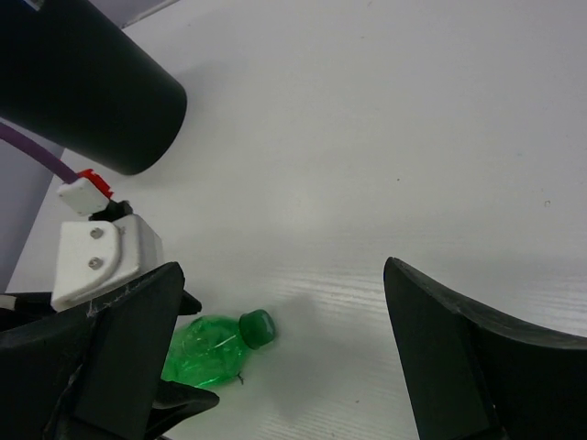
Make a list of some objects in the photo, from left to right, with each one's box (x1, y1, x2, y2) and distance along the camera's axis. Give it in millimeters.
1. black cylinder: [0, 0, 186, 174]; 399 mm
2. green plastic bottle: [161, 310, 276, 389]; 328 mm

